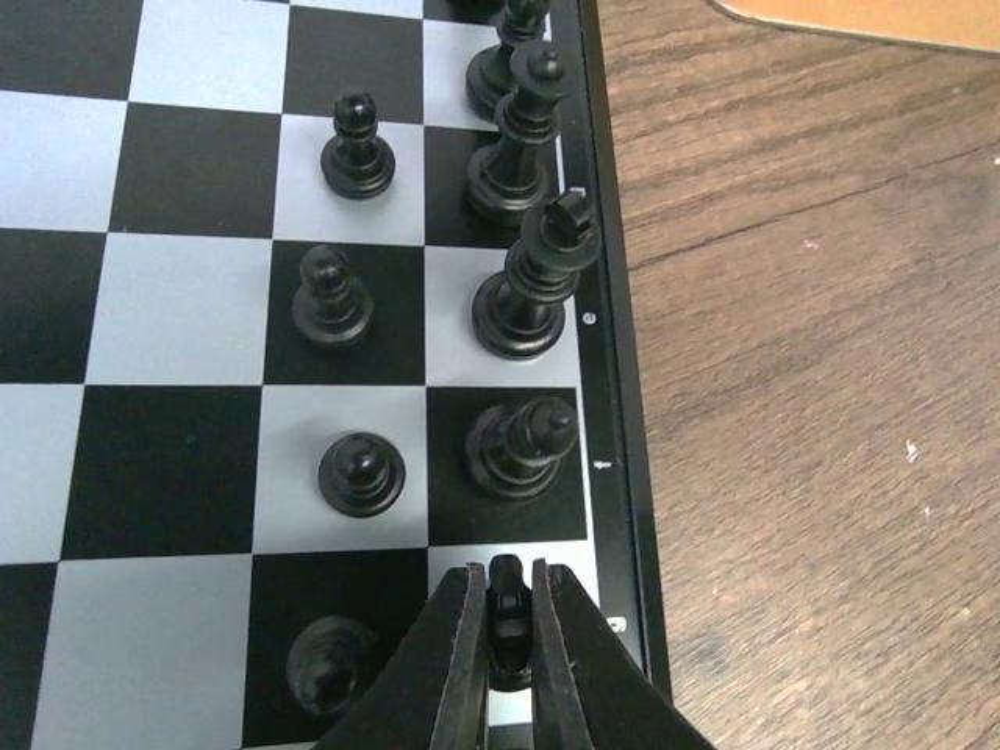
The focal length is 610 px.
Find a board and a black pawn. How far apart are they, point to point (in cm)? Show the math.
Board: pixel (175, 546), depth ≈ 10.8 cm
Black pawn: pixel (355, 160), depth ≈ 12.7 cm
Difference across the image ≈ 8.0 cm
Depth difference = 12.7 - 10.8 = 1.9 cm
Straight-line distance = √(difference across the image² + depth difference²) = √(8.0² + 1.9²) = 8.2 cm
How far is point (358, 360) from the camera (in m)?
0.124
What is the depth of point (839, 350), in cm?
16.4
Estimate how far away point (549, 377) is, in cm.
13.0
